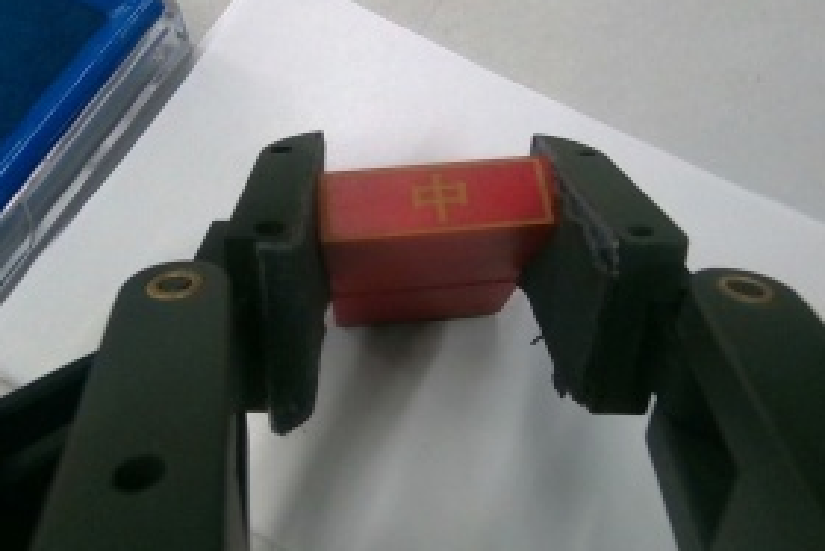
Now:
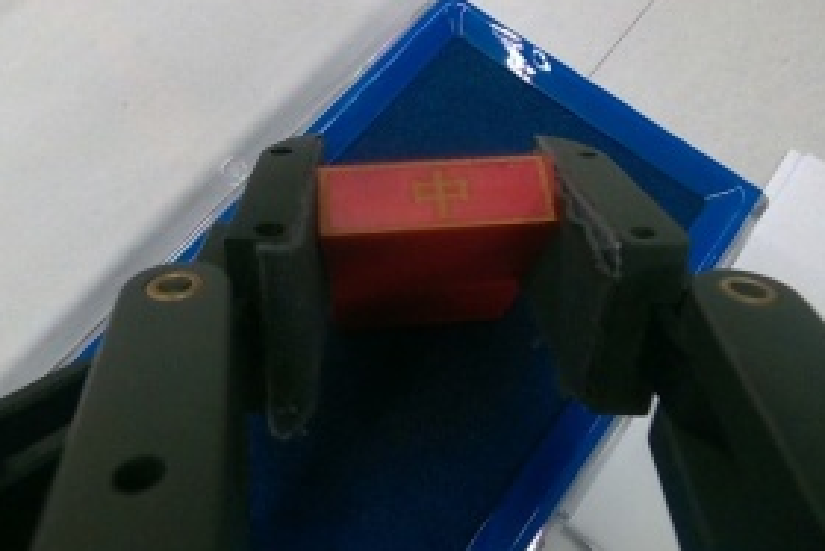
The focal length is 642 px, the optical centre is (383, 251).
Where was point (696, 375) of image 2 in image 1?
on the gripper
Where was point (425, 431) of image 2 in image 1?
out of view
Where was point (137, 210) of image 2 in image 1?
out of view
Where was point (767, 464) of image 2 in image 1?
on the gripper
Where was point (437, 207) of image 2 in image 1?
moved
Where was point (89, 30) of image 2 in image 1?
out of view
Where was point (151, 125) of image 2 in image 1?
out of view
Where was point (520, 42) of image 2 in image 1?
out of view
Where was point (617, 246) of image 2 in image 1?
on the gripper
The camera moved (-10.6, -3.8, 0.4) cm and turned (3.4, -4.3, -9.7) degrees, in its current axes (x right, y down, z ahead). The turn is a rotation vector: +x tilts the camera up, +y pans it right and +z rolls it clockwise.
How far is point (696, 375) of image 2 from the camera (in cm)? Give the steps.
In image 1: it moves with the camera, so can't triangulate
Depth by eye ≈ 7.2 cm
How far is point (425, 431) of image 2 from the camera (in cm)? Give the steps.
In image 1: out of view, so can't triangulate
Depth by eye ≈ 11.5 cm
